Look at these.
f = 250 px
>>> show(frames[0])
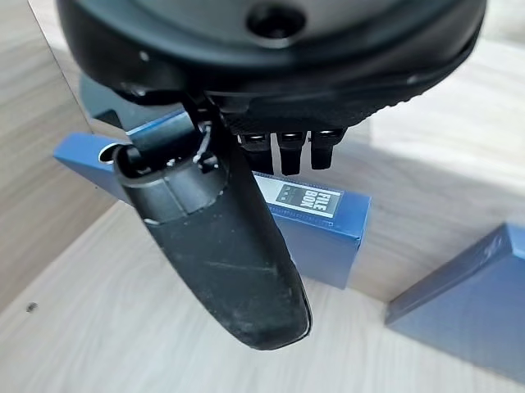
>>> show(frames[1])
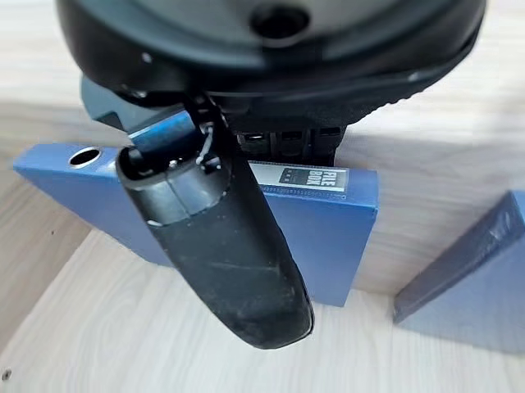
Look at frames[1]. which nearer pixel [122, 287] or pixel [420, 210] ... Pixel [420, 210].
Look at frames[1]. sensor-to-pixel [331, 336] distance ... 30.8 centimetres.
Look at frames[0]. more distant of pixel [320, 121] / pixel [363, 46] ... Pixel [320, 121].
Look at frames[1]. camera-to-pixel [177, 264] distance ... 6.6 centimetres.
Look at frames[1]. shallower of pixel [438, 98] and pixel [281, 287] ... Pixel [281, 287].
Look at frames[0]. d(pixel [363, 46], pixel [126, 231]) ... 46.8 centimetres.
